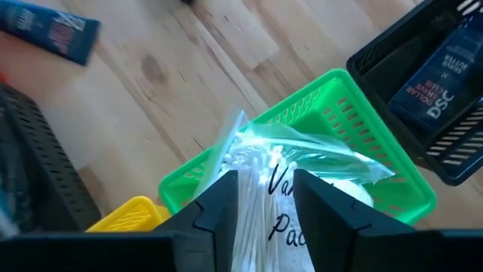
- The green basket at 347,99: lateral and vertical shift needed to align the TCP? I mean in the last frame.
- 6.2 cm to the right / 1.8 cm up
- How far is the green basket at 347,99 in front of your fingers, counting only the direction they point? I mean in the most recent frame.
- About 7.8 cm
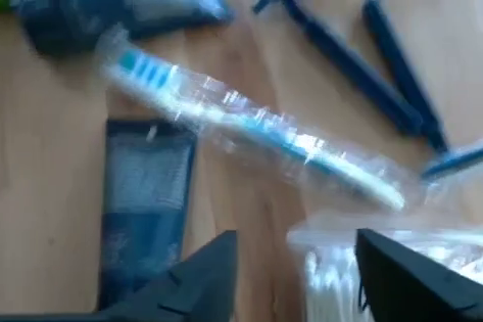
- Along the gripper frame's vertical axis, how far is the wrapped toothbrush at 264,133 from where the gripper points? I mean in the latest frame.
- 2.1 cm up
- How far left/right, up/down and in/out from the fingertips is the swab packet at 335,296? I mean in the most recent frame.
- 1.6 cm to the right / 3.5 cm down / 1.4 cm forward
